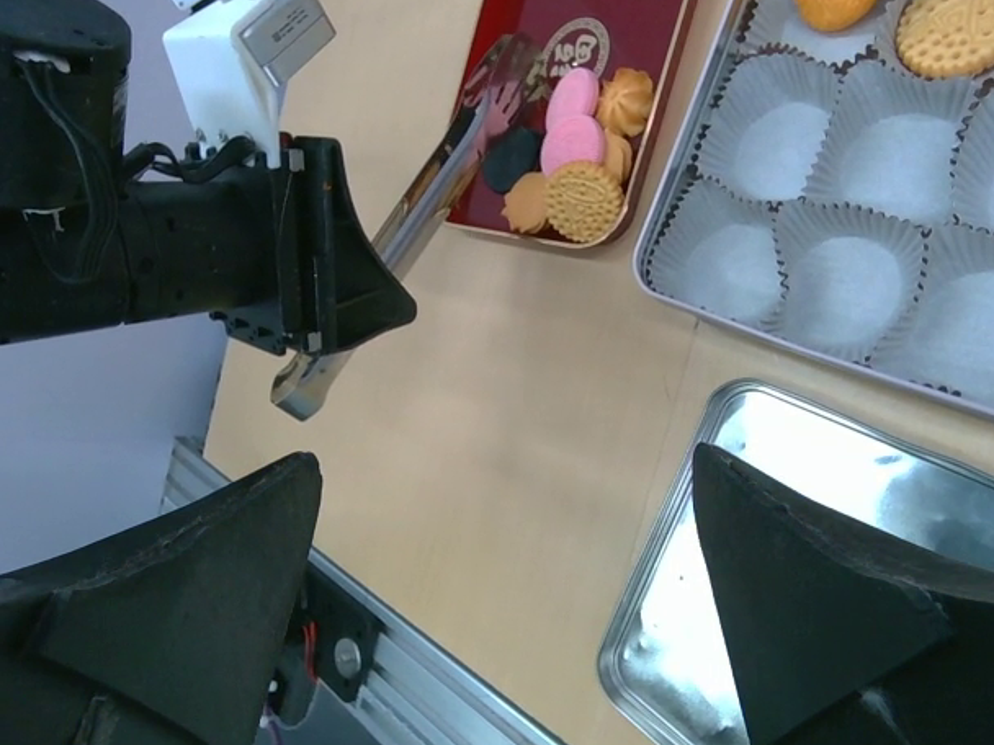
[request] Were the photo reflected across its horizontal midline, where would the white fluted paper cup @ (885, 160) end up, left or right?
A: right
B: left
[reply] A
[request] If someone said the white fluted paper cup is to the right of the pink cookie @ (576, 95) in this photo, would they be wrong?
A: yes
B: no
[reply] B
